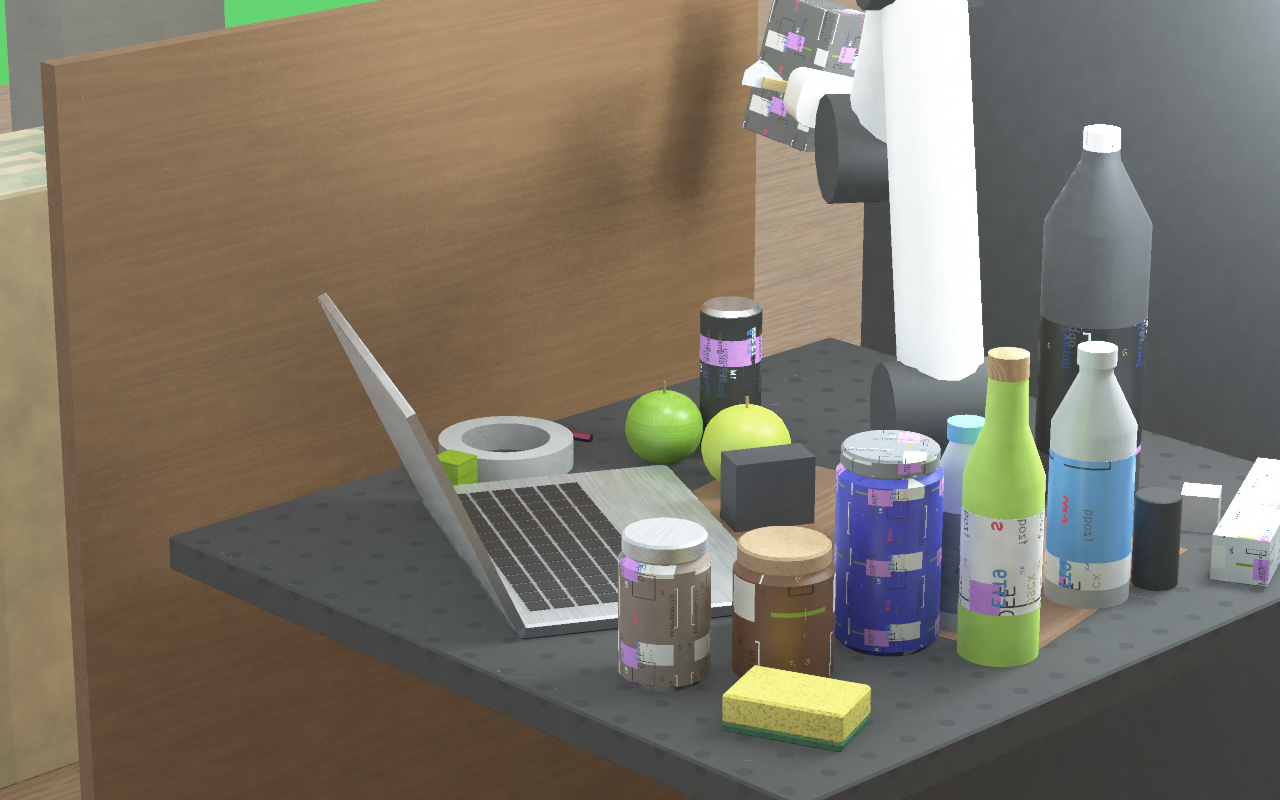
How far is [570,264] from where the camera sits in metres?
3.112

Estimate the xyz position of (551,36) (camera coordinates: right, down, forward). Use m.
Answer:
(-0.080, -0.328, 3.028)

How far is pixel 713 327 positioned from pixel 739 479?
191 millimetres

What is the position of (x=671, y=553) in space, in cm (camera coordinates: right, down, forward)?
(2.2, 10.9, 237.3)

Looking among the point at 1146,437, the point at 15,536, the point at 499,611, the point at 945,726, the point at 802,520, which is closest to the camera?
the point at 945,726

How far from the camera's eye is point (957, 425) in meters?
2.479

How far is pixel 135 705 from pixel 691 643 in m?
0.669

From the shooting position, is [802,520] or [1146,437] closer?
[802,520]

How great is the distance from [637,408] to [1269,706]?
0.642 metres

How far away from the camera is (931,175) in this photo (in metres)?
2.604

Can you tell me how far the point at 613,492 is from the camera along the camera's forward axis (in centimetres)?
277.1

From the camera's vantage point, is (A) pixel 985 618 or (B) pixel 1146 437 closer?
(A) pixel 985 618

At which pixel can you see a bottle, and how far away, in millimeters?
[1093,282], 2710 millimeters

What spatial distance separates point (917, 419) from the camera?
2.594 m

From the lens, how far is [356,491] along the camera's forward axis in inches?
110.49

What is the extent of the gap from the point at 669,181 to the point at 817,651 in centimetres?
87.2

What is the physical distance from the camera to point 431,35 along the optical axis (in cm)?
292.8

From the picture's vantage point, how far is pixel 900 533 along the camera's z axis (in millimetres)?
2434
